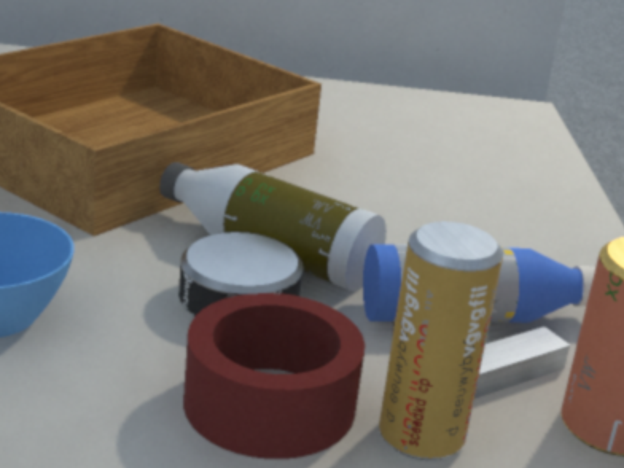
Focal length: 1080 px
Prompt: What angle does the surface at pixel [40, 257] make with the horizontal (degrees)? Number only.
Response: 64

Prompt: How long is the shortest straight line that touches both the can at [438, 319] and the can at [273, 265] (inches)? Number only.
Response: 5

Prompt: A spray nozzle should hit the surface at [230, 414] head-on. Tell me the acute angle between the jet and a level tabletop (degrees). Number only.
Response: 0

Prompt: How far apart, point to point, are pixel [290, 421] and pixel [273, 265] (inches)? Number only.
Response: 7

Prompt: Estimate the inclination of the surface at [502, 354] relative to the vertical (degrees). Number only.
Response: 90

